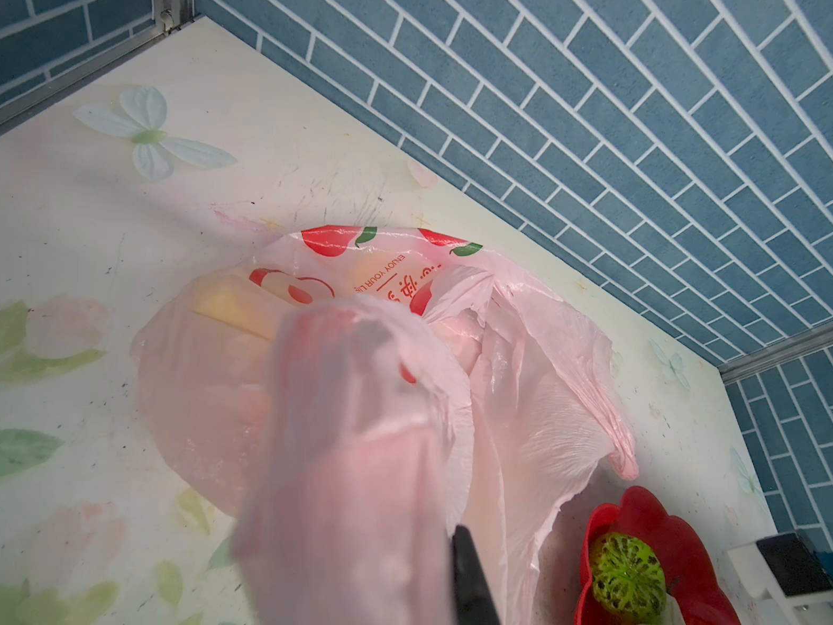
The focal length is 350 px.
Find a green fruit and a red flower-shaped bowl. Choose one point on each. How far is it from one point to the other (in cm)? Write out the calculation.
Green fruit: at (629, 586), depth ≈ 30.5 cm
Red flower-shaped bowl: at (640, 517), depth ≈ 39.4 cm
Offset across the image ≈ 5.8 cm
Depth offset = 39.4 - 30.5 = 8.9 cm
Distance = sqrt(offset across the image^2 + depth offset^2) = sqrt(5.8^2 + 8.9^2) = 10.6 cm
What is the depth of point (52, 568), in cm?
19.3
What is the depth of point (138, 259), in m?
0.284
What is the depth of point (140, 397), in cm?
24.3
